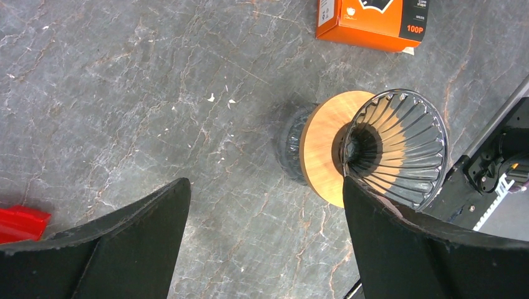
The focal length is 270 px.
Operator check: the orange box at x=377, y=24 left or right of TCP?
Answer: Right
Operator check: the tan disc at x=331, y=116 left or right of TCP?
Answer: Right
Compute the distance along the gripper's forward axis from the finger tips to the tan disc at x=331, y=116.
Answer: About 110 mm
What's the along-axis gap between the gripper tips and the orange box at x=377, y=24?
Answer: About 245 mm
